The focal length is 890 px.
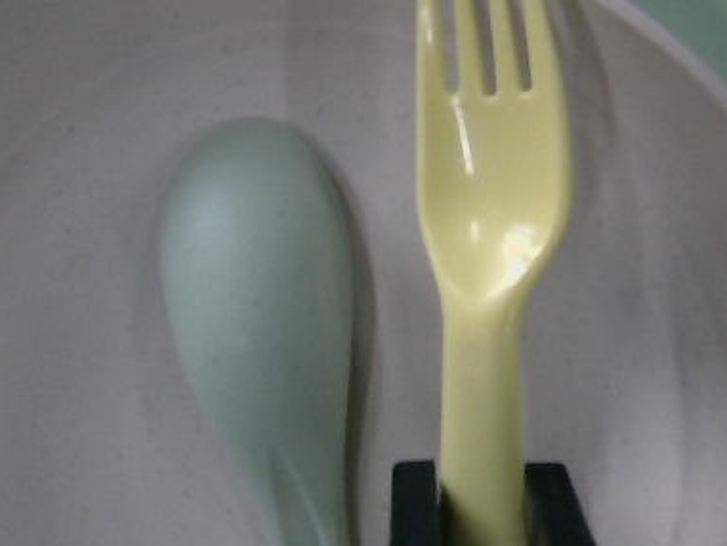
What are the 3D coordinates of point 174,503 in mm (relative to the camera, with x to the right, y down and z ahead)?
(-38, 46, 186)

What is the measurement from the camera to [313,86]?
16.4 cm

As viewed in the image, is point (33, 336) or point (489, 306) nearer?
point (489, 306)

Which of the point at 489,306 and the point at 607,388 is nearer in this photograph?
the point at 489,306

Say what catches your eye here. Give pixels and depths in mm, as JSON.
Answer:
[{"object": "off-white plate", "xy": [10, 390], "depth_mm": 183}, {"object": "pale grey-green spoon", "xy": [258, 287], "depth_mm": 160}]

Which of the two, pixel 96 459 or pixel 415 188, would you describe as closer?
pixel 415 188

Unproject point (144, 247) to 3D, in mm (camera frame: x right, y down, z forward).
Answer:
(-42, -5, 175)

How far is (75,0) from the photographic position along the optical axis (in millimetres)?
151

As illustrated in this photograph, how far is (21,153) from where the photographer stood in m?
0.168

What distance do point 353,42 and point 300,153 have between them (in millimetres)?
23

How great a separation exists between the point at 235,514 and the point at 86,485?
31 mm

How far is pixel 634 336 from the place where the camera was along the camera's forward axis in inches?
6.57

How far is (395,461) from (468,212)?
0.183 ft

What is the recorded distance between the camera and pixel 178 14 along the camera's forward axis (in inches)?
6.17

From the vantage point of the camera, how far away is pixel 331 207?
0.538 feet

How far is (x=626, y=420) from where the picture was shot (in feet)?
0.561

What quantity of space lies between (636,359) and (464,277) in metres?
0.042

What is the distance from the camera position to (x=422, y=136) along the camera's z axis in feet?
0.502
